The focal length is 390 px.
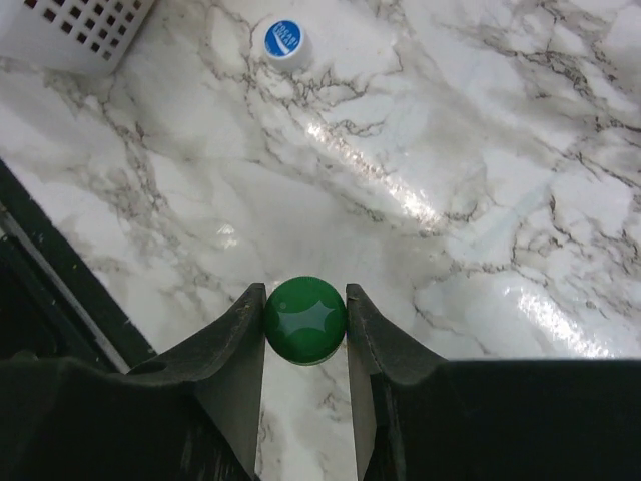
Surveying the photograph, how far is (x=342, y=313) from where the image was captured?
0.457ft

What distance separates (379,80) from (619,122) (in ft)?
0.451

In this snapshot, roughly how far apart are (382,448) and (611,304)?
0.202m

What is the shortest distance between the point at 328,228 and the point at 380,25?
0.136m

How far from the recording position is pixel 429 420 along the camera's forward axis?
0.155 feet

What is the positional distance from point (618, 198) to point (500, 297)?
0.269 feet

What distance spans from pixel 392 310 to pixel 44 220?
0.276 metres

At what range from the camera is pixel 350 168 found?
0.249 meters

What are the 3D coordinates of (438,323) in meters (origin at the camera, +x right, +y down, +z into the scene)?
(0.067, 0.047, 0.229)

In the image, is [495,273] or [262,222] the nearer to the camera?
[495,273]

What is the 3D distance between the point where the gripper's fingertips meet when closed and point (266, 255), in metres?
0.114

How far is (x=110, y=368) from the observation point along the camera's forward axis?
0.924ft

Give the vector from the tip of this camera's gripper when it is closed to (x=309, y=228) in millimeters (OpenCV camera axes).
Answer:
(-2, -28, 104)

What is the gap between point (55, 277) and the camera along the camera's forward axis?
300 millimetres

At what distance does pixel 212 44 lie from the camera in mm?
281

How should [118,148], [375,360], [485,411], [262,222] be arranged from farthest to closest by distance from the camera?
[118,148], [262,222], [375,360], [485,411]

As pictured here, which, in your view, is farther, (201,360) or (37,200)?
(37,200)

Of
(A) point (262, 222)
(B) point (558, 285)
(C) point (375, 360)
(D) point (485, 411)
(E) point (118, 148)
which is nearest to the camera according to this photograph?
(D) point (485, 411)

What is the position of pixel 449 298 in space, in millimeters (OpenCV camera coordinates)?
(73, 32, 229)

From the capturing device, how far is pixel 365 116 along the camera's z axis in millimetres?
250

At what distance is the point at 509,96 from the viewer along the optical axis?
22.9 cm

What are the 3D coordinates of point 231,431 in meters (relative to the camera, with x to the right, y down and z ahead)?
(-0.021, 0.043, 0.089)

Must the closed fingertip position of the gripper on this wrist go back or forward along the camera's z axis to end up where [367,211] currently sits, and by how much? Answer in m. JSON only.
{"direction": "forward", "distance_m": 0.095}

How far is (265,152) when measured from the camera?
0.264 meters

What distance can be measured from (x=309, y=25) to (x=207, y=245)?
0.164 m

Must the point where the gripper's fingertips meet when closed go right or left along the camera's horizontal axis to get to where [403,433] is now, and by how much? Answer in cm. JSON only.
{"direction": "right", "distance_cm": 1.7}

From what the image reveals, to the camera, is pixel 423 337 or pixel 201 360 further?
pixel 423 337
